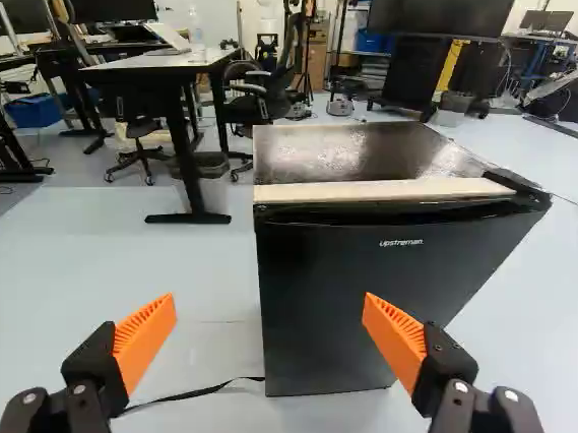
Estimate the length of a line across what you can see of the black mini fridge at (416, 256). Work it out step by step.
Actual span ~ 45.3 cm
Edges: (258, 261), (508, 254)
Span in the image = sqrt((508 - 258)**2 + (261 - 254)**2) = 250 px
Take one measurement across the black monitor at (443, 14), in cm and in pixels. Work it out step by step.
Actual span ~ 152.5 cm
Edges: (370, 14), (508, 14)
Span in the image = 508 - 370 = 138 px
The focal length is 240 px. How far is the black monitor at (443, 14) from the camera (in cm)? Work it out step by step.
Depth = focal length * actual span / span in the image = 240 * 152.5 / 138 = 265.2 cm
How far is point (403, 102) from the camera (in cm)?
347.3
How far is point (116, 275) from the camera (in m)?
1.292
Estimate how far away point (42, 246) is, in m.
1.471
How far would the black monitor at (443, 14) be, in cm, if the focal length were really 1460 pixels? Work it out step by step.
Depth = focal length * actual span / span in the image = 1460 * 152.5 / 138 = 1613.4 cm
